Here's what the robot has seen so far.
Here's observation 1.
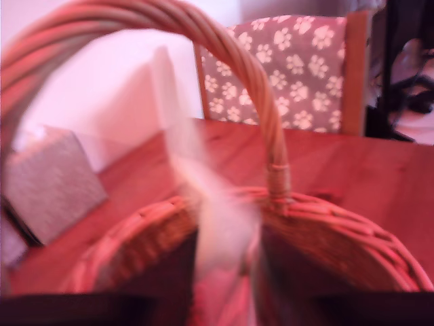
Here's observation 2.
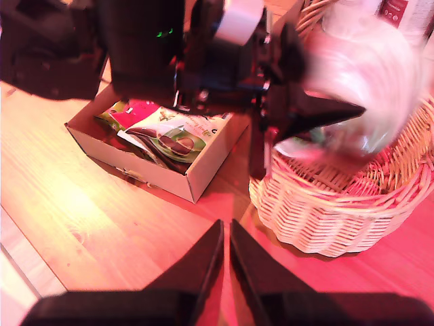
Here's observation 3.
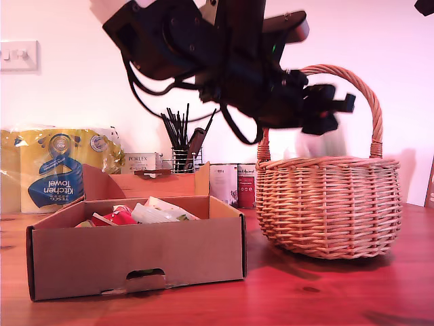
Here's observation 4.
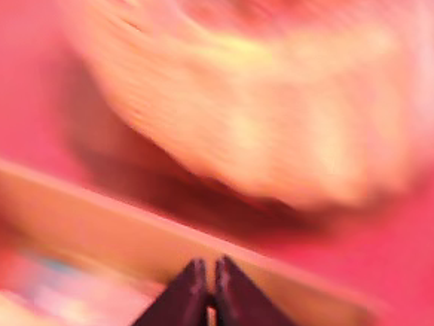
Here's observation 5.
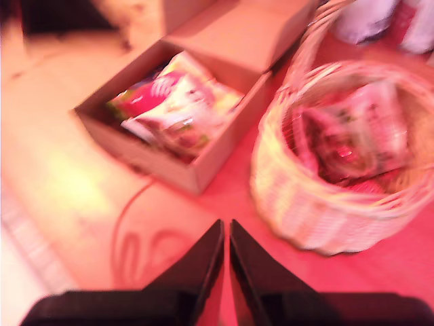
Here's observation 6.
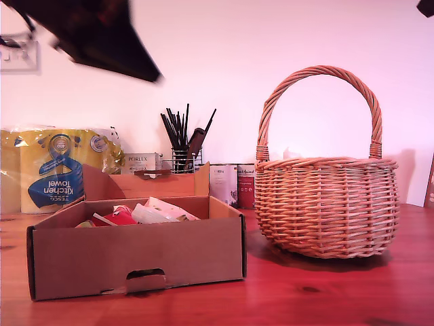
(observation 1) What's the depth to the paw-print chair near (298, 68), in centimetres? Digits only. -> 49.4
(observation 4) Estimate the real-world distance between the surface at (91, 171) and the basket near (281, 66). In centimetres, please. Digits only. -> 16.5
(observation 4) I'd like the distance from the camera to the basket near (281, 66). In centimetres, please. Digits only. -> 27.4
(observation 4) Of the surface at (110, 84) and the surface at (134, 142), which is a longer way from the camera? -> surface at (134, 142)
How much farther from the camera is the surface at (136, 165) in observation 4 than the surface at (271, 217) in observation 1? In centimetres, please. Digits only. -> 18.2
